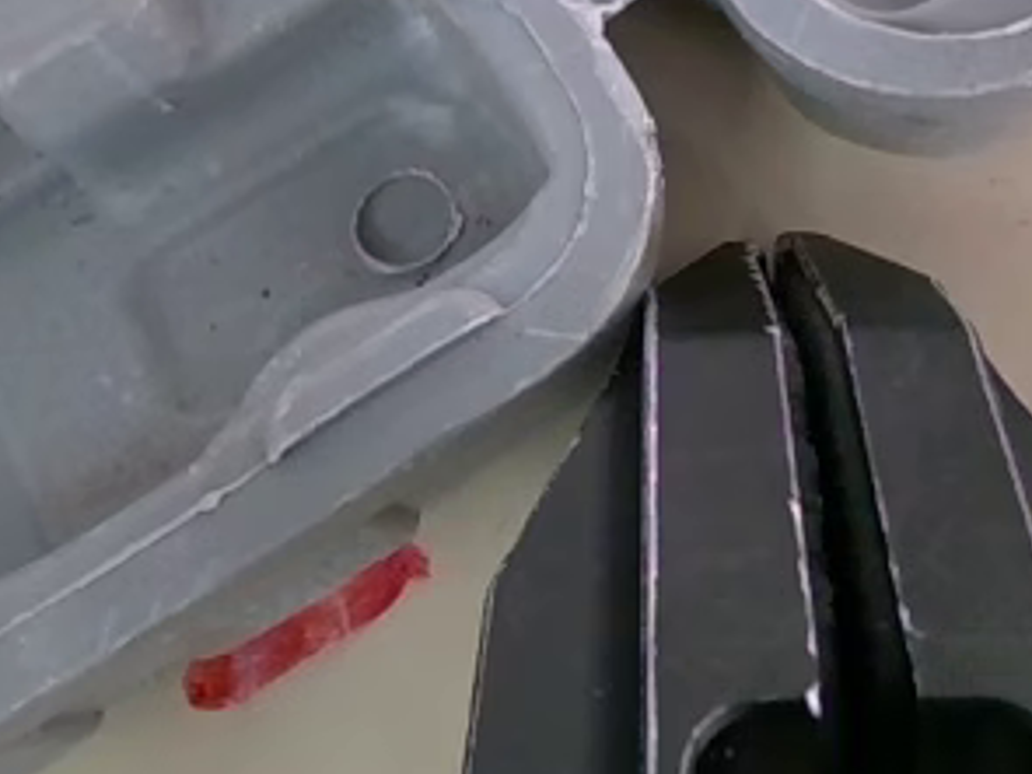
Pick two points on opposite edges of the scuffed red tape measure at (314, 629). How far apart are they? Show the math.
Actual span ≈ 2.0 cm
Endpoints: (187, 700), (429, 566)
Span in pixels = √((429 - 187)² + (700 - 566)²) = 277 px
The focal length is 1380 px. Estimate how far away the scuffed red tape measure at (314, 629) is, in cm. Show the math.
Distance from the camera = focal length · actual span / span in pixels = 1380 · 2.0 / 277 = 10.0 cm
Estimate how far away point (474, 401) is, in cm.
7.7
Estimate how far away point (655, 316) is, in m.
0.083
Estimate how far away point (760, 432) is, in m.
0.071
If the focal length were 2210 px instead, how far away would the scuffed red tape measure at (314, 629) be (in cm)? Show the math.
Distance from the camera = focal length · actual span / span in pixels = 2210 · 2.0 / 277 = 16.0 cm
